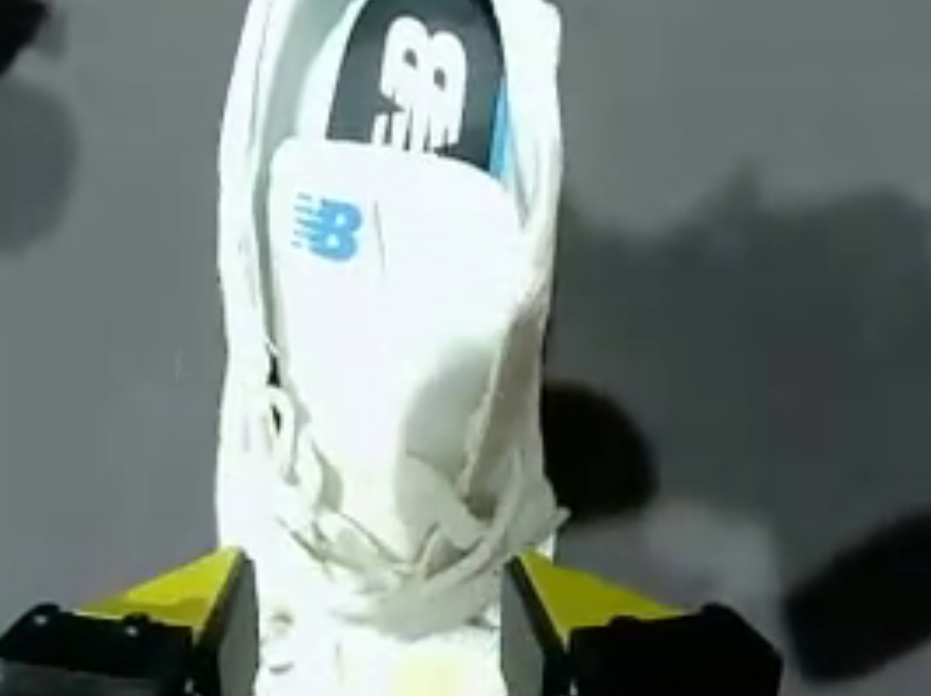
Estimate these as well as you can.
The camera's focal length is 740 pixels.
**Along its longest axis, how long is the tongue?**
9.9 cm.

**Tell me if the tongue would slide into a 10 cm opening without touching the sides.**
Yep.

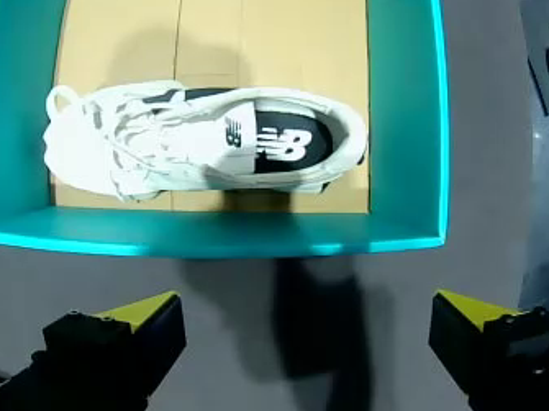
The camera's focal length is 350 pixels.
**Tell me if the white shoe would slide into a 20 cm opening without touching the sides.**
Yep.

